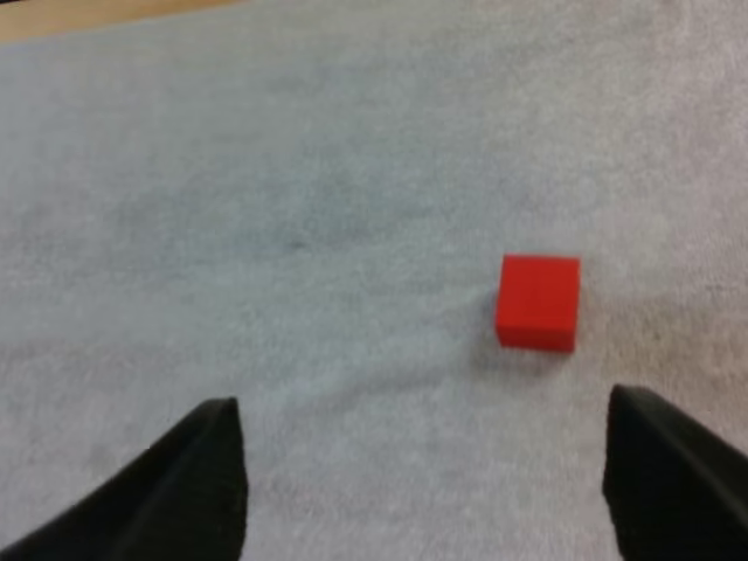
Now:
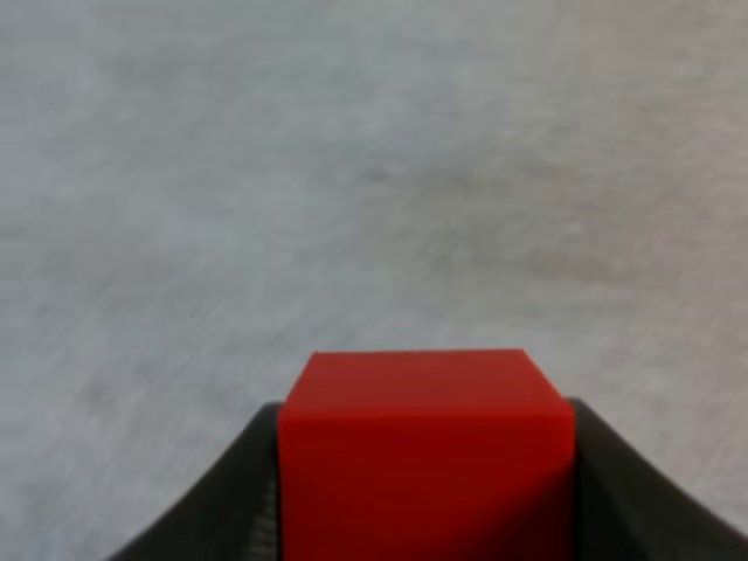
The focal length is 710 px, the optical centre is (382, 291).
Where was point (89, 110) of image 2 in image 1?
[77, 260]
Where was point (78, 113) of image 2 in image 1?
[70, 264]
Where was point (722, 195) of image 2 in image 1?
[543, 204]
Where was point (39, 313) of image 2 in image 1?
[49, 410]
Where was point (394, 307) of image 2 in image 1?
[306, 347]
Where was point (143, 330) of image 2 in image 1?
[122, 406]
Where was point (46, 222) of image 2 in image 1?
[51, 343]
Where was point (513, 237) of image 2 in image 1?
[388, 274]
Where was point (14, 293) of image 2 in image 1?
[32, 399]
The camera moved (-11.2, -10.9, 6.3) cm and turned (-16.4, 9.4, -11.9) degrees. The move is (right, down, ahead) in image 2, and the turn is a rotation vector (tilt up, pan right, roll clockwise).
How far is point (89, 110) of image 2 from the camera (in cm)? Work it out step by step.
Match in image 1: (77, 260)
Lens distortion: small
With the camera's turn undone = (77, 260) rotated by (16.4, -9.4, 11.9) degrees = (-63, -53)
Disparity in y = -53 - 110 = -163 px
Pixels from centre = -53 - 291 = -344 px
Depth = (focal length · move down - pixels from centre · move ahead) / disparity = (710 · (-10.9) - (-344) · 6.3) / (-163) = (-7739 - (-2167.2)) / (-163) = -5571.8 / (-163) = 34.2 cm
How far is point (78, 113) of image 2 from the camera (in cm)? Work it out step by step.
Match in image 1: (70, 264)
Lens distortion: small
With the camera's turn undone = (70, 264) rotated by (16.4, -9.4, 11.9) degrees = (-73, -50)
Disparity in y = -50 - 113 = -163 px
Pixels from centre = -50 - 291 = -341 px
Depth = (focal length · move down - pixels from centre · move ahead) / disparity = (710 · (-10.9) - (-341) · 6.3) / (-163) = (-7739 - (-2148.3)) / (-163) = -5590.7 / (-163) = 34.3 cm
